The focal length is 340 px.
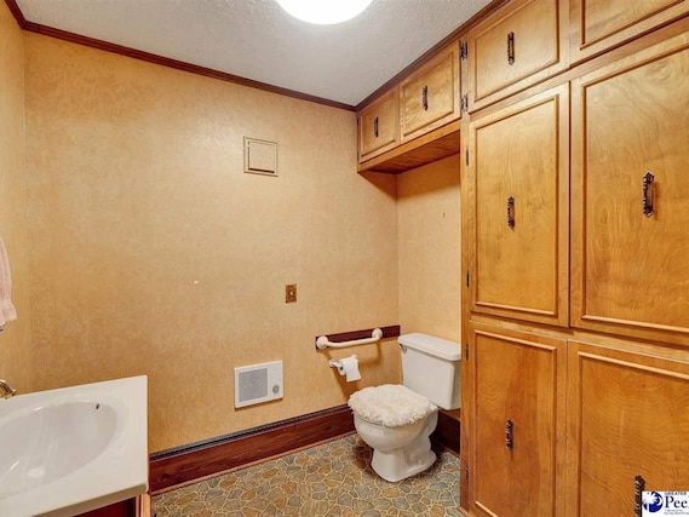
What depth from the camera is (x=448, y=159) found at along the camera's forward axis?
7.22ft

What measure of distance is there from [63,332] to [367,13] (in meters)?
2.10

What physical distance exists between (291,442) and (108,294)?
1.43 meters

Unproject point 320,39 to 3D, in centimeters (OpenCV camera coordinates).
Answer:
(-12, -110, 168)

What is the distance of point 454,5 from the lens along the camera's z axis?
149 centimetres

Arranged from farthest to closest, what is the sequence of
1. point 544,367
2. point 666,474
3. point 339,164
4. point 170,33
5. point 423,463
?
point 339,164
point 423,463
point 170,33
point 544,367
point 666,474

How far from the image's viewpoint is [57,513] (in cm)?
64

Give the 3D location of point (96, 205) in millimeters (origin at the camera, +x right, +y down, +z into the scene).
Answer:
(-1276, -273, 1675)

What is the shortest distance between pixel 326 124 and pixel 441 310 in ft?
4.94

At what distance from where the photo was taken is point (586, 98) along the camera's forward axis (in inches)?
48.1

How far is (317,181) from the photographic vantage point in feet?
7.64

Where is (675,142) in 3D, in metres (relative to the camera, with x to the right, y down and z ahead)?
(0.98, -0.34, 1.04)

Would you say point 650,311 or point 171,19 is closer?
point 650,311

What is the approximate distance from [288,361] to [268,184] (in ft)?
3.82

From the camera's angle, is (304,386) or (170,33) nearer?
(170,33)

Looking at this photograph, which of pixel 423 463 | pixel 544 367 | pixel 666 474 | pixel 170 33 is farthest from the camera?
pixel 423 463

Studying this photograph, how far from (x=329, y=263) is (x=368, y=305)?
0.46 meters

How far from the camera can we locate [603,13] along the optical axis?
3.82 feet

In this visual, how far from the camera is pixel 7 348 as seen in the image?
1.32 m

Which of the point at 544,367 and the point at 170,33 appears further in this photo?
the point at 170,33

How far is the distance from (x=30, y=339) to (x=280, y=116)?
5.96 ft

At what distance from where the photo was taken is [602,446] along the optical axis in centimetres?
121

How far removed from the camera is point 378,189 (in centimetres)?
258
